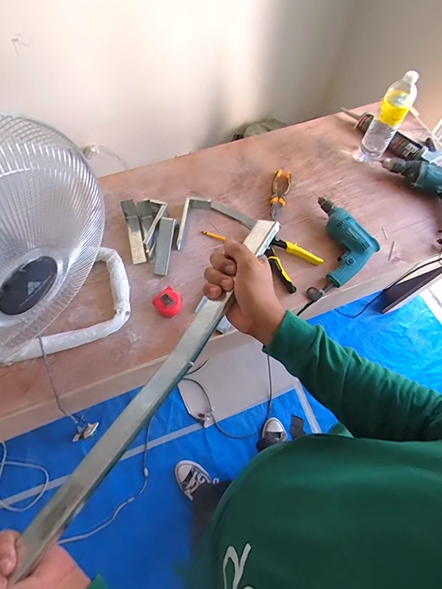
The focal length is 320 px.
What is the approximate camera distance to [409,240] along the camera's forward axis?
88.1cm

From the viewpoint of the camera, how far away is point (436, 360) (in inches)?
56.33

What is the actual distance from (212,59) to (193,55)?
0.09 meters

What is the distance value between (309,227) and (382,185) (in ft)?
0.89

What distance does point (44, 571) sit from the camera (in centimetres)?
31.6

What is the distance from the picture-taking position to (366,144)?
38.02 inches

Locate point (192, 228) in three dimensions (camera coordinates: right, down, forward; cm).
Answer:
(-7.9, -18.6, 89.7)

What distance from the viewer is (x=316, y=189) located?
37.52 inches

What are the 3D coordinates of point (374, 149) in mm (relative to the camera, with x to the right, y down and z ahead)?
(465, -439, 963)

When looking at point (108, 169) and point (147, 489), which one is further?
point (108, 169)

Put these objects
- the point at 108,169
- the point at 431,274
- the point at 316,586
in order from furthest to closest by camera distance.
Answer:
the point at 108,169 > the point at 431,274 > the point at 316,586

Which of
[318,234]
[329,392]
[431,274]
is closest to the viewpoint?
[329,392]

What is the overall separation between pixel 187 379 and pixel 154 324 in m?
0.66

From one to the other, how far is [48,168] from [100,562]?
1304 millimetres

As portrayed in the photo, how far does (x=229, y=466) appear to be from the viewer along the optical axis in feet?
4.16

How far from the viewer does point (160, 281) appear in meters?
0.84

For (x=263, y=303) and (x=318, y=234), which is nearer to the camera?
(x=263, y=303)

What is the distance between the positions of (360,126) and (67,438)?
5.169 feet

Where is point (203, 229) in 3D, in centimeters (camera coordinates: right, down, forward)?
(-4.9, -18.2, 89.4)

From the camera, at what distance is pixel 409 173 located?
0.92 metres

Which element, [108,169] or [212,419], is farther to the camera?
[108,169]

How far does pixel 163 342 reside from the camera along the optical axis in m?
0.76

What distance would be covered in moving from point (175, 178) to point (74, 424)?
1027 mm
